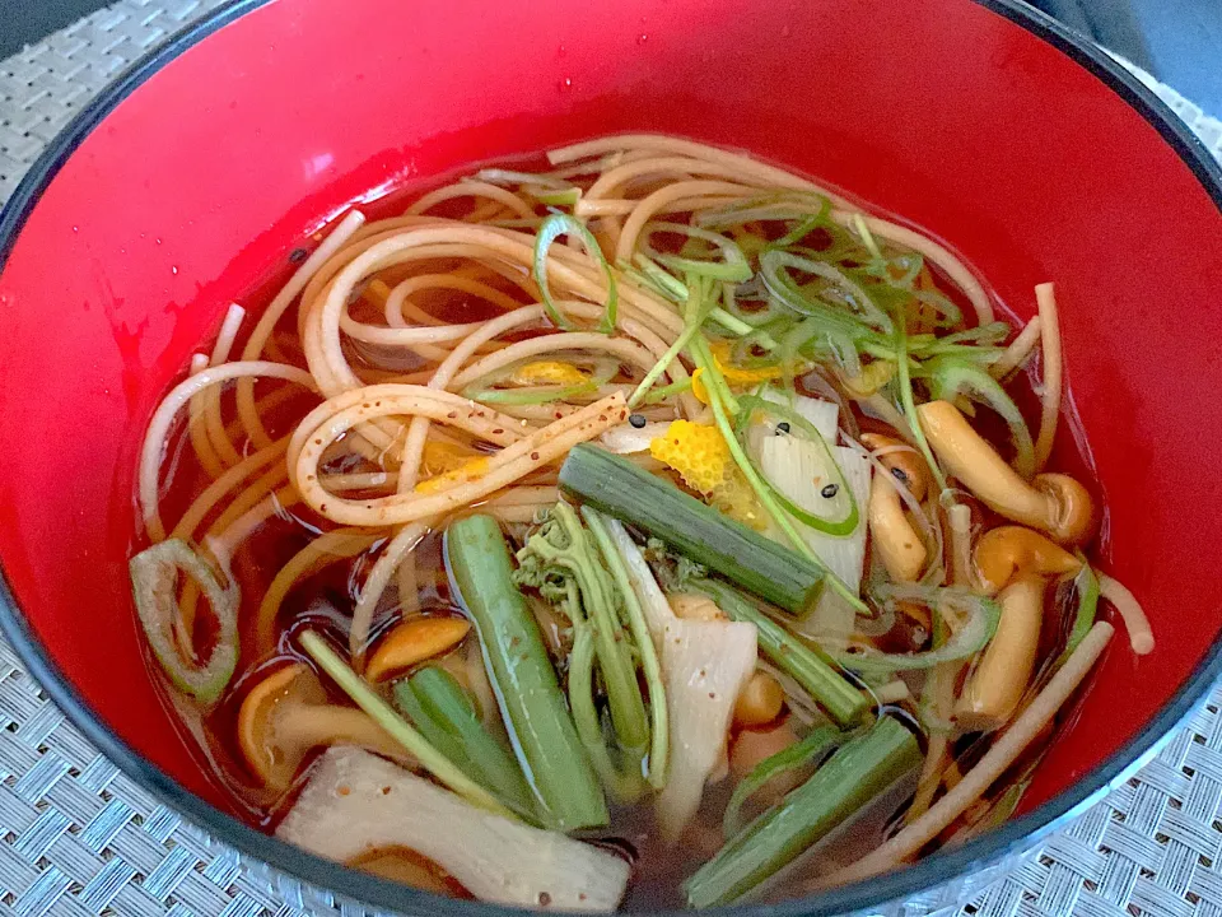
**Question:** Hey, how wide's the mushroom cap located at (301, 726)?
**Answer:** 0.6 in

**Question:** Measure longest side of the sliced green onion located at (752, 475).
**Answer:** 1.5 in

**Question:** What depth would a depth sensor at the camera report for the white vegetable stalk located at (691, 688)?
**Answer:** 6.7 in

